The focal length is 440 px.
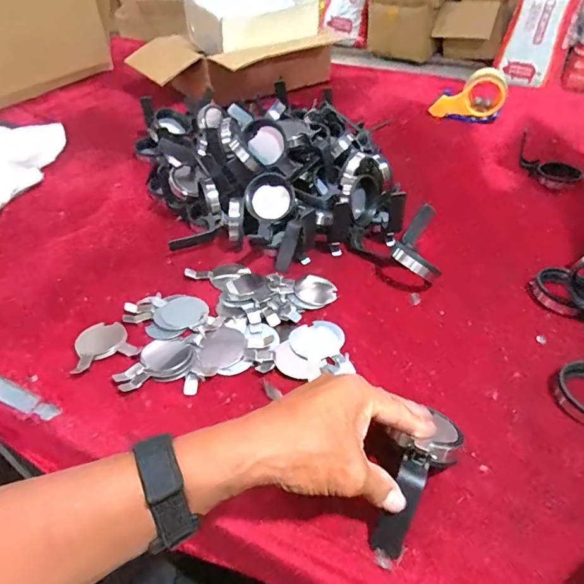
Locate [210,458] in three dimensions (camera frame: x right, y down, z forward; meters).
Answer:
(-0.052, 0.107, 0.285)

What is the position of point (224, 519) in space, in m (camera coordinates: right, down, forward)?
(-0.056, 0.188, 0.365)

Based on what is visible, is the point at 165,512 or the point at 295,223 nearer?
the point at 165,512

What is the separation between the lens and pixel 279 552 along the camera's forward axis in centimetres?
35.2

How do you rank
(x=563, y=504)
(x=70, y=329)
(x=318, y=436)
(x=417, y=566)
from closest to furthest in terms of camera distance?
(x=318, y=436) < (x=417, y=566) < (x=563, y=504) < (x=70, y=329)

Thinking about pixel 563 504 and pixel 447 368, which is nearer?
pixel 563 504

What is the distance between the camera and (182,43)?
1.192 metres

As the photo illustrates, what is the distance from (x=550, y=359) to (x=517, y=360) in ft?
0.119

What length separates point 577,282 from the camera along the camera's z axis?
553mm

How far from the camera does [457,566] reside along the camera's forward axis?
1.124ft

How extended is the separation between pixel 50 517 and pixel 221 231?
0.473 meters

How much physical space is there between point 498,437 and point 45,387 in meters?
0.476

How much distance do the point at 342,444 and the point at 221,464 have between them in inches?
3.25

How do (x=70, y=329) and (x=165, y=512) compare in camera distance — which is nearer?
(x=165, y=512)

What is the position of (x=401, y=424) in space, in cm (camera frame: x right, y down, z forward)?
(8.8, 10.6, 35.4)

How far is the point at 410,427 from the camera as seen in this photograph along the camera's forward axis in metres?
0.358

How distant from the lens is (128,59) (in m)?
1.200

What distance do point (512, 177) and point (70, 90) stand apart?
3.919 feet

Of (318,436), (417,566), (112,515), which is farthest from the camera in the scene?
(417,566)

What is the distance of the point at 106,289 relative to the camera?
2.018 feet

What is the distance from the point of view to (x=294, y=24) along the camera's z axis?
1.162m

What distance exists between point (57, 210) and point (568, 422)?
0.806 m

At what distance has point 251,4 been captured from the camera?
1.289 m
